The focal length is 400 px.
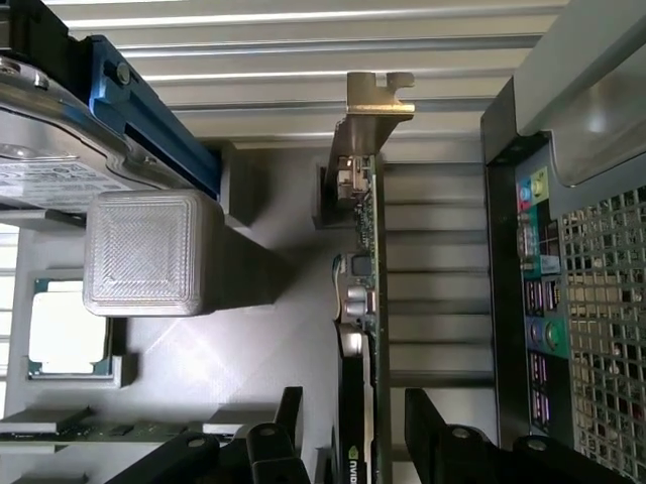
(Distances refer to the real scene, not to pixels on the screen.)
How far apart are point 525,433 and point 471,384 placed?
34 mm

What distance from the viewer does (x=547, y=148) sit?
17.8 centimetres

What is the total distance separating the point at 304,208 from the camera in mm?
231

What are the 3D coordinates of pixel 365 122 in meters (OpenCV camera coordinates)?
(0.013, -0.036, 0.115)

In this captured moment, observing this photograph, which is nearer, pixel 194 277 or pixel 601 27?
pixel 194 277

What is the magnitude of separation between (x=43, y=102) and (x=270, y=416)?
17.4 cm

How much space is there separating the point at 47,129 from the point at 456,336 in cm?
20.7

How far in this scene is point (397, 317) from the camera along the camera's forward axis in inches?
8.92

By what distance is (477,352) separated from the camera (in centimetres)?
22.1

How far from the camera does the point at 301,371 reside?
0.722ft

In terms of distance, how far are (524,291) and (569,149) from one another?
7.3cm

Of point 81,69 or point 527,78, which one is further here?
point 527,78

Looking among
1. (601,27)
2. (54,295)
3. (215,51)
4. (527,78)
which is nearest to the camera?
(601,27)

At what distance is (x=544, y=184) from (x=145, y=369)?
0.755 ft

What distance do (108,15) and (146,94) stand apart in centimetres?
19.1

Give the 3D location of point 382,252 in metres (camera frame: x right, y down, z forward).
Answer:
(0.023, 0.002, 0.152)

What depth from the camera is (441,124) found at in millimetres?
237

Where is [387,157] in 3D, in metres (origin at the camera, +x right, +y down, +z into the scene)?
(0.039, -0.053, 0.237)

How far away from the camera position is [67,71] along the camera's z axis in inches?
3.89

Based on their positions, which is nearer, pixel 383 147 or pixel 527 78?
pixel 527 78

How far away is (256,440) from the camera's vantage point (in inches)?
3.63

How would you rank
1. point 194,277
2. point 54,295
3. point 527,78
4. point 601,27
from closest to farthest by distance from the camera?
point 194,277, point 601,27, point 527,78, point 54,295

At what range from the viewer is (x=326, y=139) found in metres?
0.240
